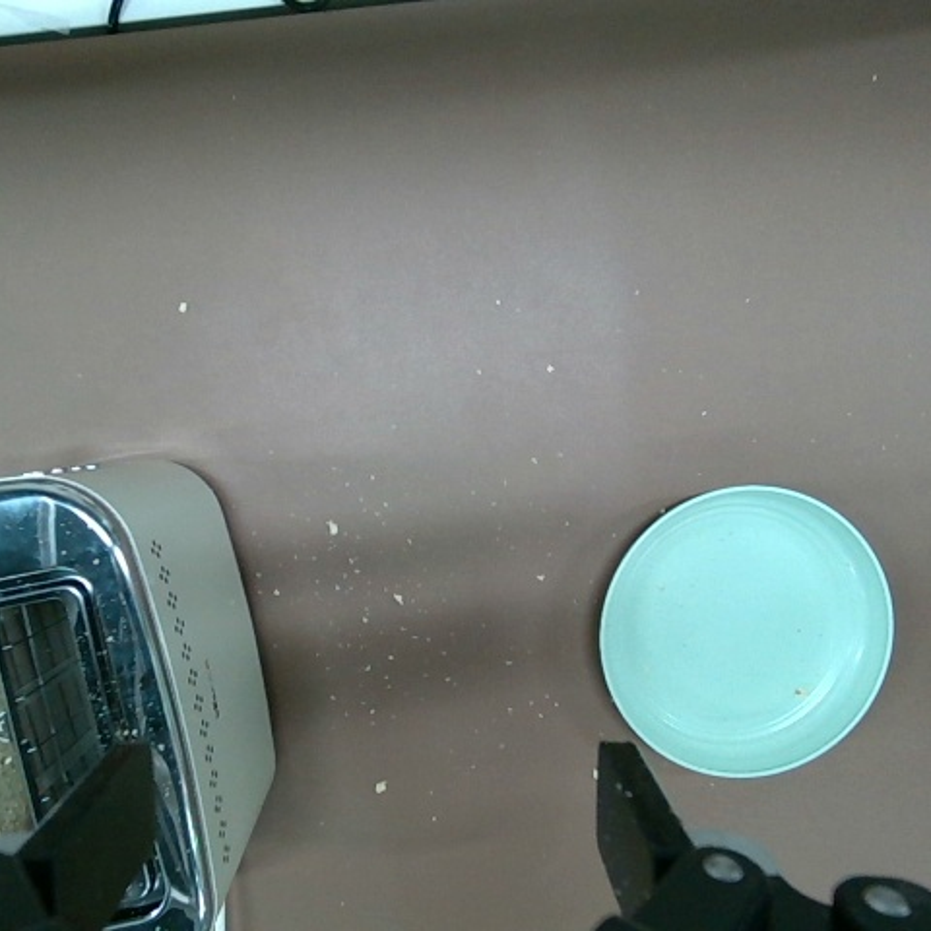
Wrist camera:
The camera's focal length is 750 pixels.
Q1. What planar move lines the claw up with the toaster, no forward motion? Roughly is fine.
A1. Adjust 140 millimeters left and 0 millimeters up.

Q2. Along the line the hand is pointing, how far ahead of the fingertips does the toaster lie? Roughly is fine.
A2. 165 millimeters.

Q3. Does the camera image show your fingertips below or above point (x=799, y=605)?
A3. In the camera image, the fingertips are below point (x=799, y=605).

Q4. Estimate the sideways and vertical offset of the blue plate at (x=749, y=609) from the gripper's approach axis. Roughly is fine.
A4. Go 233 millimeters right and 62 millimeters down.

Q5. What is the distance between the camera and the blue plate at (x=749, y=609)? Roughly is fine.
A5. That's 516 millimeters.

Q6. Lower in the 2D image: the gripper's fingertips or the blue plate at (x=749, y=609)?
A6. The gripper's fingertips are lower in the 2D image.

